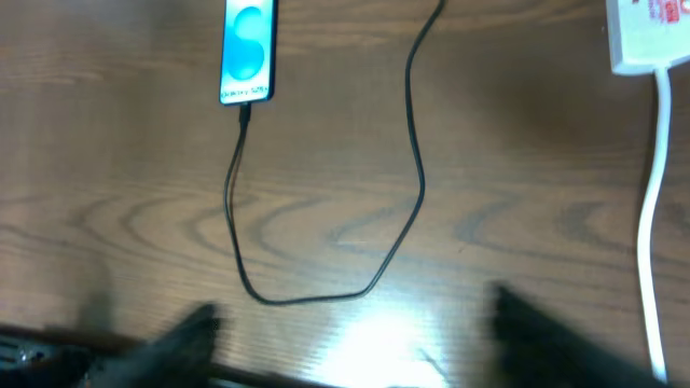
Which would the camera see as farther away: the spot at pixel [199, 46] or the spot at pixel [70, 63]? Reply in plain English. the spot at pixel [70, 63]
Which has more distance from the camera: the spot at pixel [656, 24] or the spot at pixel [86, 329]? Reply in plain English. The spot at pixel [86, 329] lies farther out.
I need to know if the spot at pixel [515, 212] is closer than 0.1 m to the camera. no
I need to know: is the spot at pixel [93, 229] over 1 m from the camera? no
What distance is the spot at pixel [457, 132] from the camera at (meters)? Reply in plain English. It's 0.357 m away.
